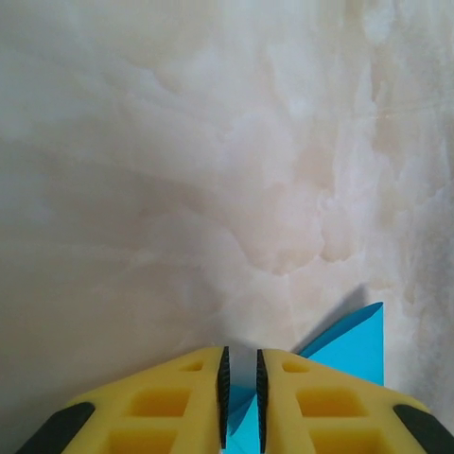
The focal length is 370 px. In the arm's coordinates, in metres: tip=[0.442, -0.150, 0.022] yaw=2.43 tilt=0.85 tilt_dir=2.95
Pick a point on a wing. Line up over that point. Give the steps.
Wing: at (359, 346)
Going straight down, the gripper lands at: (222, 356)
Offset right in the picture ≈ 0.063 m
Offset up in the picture ≈ -0.012 m (as if seen from straight overhead; perspective puts the point's pixel above the landing spot)
Picture right, in the arm's axes = (cos(yaw), sin(yaw)) = (cos(2.43), sin(2.43)) = (-0.757, 0.653)
Picture up, in the arm's axes = (-sin(yaw), cos(yaw)) = (-0.653, -0.757)
Move = offset right × picture right + offset up × picture up = 0.063 × (-0.757, 0.653) + (-0.012) × (-0.653, -0.757) = (-0.040, 0.050) m
New position = tip + move = (0.442, -0.150) + (-0.040, 0.050) = (0.402, -0.100) m
Distance to move = √((-0.040)² + 0.050²) = 0.064 m
Already lined up (within 0.02 m)? 0.064 ≥ 0.02, so no
